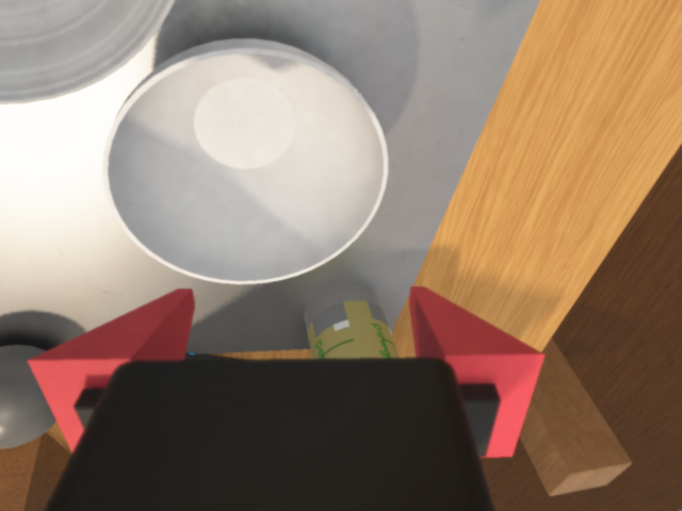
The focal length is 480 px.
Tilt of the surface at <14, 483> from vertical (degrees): 0
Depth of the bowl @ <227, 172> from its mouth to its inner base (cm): 4.9
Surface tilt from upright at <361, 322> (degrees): 0
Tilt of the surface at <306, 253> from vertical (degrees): 10
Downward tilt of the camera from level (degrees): 44
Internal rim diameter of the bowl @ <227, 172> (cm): 10.4
